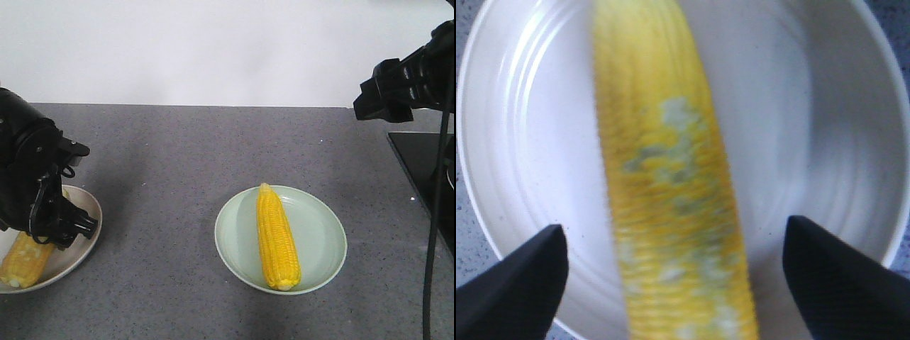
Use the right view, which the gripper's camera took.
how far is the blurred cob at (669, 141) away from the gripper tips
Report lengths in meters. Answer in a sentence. The distance from the fingertips to the blurred cob at (669, 141) is 0.037 m.
